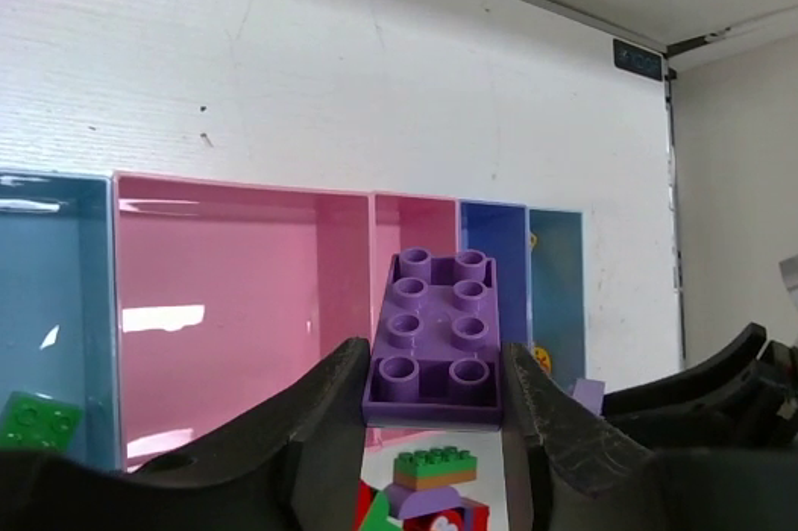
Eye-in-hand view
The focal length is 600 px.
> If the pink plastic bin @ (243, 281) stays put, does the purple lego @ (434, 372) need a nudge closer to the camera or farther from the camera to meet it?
farther
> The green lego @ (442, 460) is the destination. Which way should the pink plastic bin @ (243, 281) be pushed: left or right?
right
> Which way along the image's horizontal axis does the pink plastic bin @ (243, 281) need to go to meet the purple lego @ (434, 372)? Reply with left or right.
right
